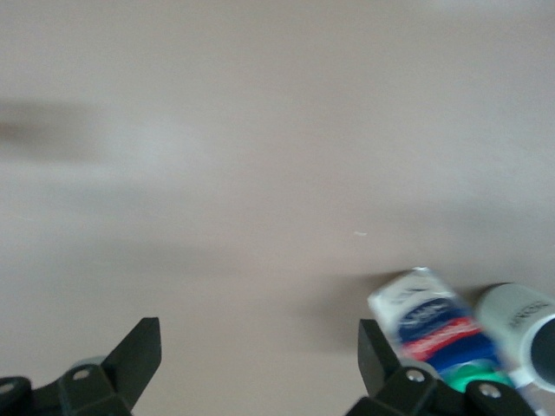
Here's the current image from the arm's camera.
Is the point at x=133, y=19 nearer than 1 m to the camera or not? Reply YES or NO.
YES

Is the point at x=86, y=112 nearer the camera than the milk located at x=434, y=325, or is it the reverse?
the milk located at x=434, y=325

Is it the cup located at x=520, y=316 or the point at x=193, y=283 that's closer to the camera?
the cup located at x=520, y=316

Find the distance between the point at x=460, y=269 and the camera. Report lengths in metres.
about 0.408 m

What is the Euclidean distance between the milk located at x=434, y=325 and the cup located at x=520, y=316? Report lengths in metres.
about 0.114 m

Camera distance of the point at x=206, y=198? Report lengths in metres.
about 0.426 m

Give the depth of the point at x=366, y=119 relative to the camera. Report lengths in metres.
about 0.403 m

